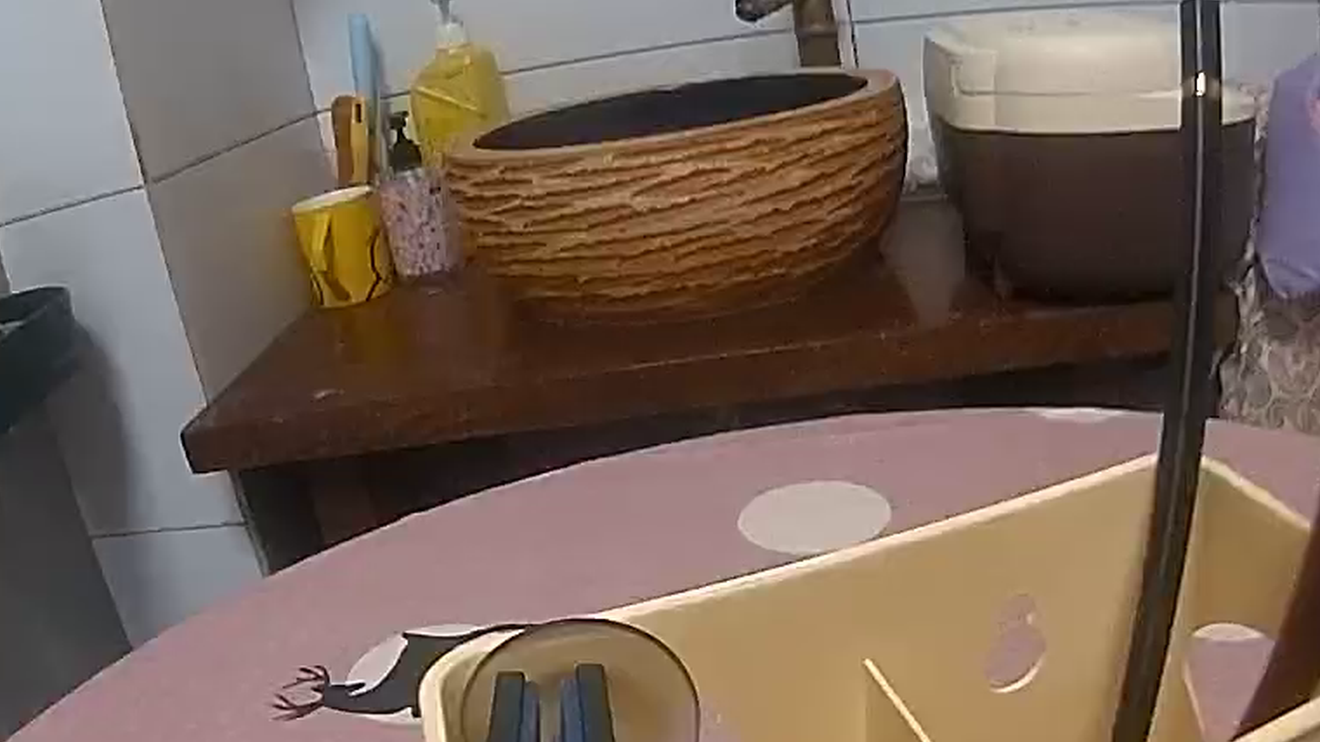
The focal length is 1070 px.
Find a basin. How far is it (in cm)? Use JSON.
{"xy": [715, 191], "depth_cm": 69.8}
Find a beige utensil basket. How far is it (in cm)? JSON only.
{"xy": [916, 692], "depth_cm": 17.5}
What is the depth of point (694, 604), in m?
0.164
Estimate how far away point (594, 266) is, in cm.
75.0
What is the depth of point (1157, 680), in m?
0.165
